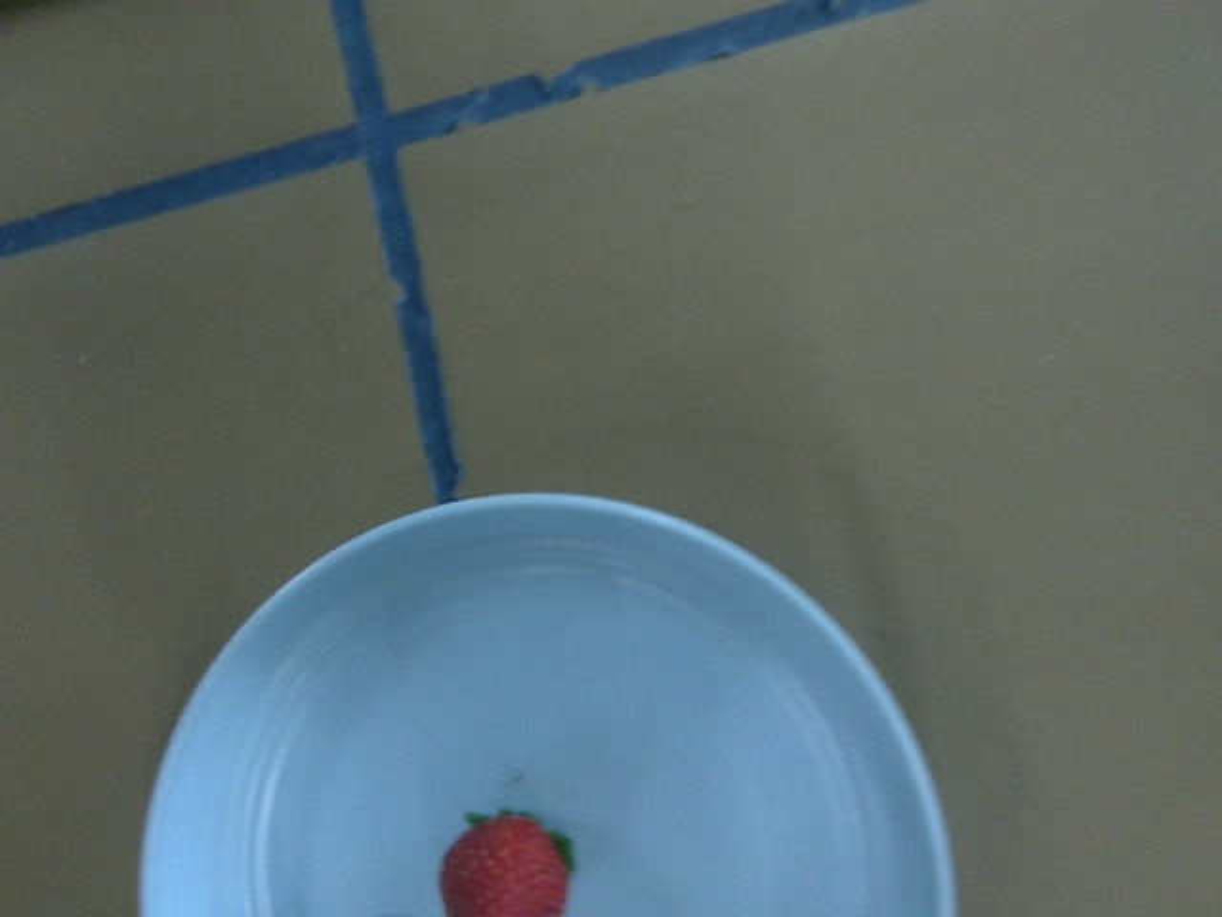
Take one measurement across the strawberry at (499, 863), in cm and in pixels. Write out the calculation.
Real size ≈ 3.4 cm
Edge pixels: (443, 863), (571, 863)
Size in the image = 571 - 443 = 128 px
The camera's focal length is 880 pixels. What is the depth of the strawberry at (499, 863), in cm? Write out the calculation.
Distance = focal length × real size / size in the image = 880 × 3.4 / 128 = 23.4 cm
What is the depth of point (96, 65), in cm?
25.8
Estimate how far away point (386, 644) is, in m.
0.237
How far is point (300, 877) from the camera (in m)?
0.239
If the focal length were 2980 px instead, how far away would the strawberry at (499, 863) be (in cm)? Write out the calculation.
Distance = focal length × real size / size in the image = 2980 × 3.4 / 128 = 79.2 cm
